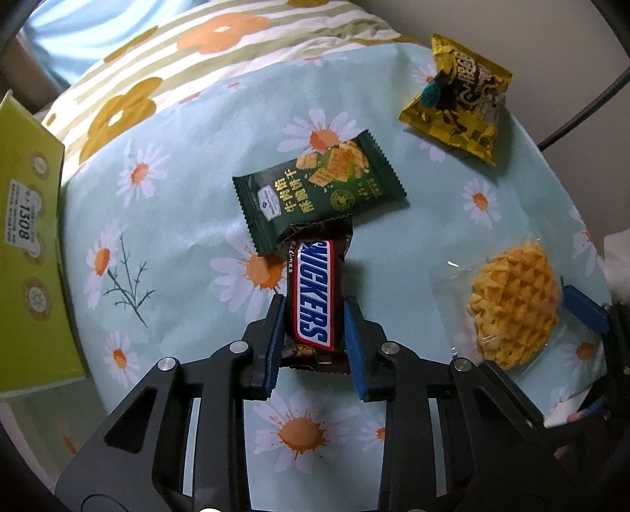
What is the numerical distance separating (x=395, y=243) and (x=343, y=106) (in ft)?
0.377

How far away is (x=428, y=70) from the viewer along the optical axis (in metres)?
0.191

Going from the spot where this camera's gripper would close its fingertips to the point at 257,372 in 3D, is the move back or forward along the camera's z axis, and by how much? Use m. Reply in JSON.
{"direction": "back", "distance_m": 0.061}

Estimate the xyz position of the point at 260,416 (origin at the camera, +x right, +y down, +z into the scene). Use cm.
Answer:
(-3.2, 10.1, 11.0)

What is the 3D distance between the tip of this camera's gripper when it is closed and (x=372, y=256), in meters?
0.043

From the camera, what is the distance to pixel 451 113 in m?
0.146

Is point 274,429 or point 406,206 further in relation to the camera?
point 406,206

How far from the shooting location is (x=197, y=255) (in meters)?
0.134

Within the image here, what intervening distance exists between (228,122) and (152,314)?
148 millimetres

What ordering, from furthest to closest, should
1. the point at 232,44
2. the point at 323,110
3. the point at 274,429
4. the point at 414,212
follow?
the point at 232,44, the point at 323,110, the point at 414,212, the point at 274,429

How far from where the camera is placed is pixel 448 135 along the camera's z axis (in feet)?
0.508

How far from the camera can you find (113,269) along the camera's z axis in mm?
128

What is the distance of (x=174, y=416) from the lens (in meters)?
0.049

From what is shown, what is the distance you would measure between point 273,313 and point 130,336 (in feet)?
0.365

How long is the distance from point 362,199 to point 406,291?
0.196 ft

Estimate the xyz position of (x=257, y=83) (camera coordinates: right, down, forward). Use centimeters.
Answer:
(-5.2, -14.1, 17.8)

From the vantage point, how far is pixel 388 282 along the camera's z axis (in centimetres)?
13.3

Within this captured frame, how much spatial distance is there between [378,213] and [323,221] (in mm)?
36

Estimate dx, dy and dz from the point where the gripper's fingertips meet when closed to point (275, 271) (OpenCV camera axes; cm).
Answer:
(-2.2, -1.8, 0.3)

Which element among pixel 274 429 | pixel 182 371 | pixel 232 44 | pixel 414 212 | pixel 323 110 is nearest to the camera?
pixel 182 371

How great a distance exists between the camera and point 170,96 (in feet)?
1.345

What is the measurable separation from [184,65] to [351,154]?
2.041 ft

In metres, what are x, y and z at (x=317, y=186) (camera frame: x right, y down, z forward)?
(0.001, -0.032, 0.139)

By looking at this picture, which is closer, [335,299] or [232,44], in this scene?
[335,299]

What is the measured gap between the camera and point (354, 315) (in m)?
0.100

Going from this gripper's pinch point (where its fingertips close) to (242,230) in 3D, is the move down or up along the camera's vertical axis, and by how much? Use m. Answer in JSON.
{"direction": "up", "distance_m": 0.041}

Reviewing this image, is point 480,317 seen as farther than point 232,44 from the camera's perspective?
No
